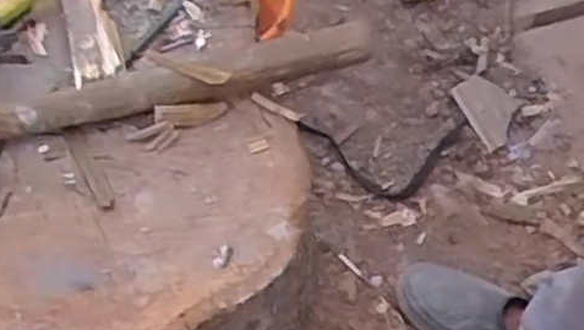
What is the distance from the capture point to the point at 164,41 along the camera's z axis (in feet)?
2.153

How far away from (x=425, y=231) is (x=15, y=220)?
0.725 m

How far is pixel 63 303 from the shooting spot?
1.727 feet

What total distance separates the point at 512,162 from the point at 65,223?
0.906 metres

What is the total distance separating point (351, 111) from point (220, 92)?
0.710 metres

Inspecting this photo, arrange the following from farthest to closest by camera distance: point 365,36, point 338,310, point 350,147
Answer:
1. point 365,36
2. point 350,147
3. point 338,310

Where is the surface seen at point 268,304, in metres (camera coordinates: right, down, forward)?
(-0.016, 0.097, 0.571)

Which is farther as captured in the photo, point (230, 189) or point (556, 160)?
point (556, 160)

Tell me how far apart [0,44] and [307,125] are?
72.5cm

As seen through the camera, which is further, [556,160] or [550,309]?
[556,160]

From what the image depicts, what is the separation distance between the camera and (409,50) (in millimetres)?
1409

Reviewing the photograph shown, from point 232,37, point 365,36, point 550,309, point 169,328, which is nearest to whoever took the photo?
point 169,328

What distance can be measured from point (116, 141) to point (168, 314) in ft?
0.470

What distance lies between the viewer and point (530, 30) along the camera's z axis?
147.4cm

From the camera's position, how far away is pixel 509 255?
1192 mm

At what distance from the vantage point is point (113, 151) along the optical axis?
0.600m

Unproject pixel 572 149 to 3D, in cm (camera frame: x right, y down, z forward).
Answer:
(45.6, -2.6, 132.1)

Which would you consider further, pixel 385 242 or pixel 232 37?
pixel 385 242

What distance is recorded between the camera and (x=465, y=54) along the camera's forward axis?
1.422 m

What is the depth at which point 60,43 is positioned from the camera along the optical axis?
66.0 cm

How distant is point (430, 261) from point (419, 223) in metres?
0.076

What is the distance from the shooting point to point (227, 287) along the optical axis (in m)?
0.545

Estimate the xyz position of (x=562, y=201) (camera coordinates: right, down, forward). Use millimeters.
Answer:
(421, 57, 1265)
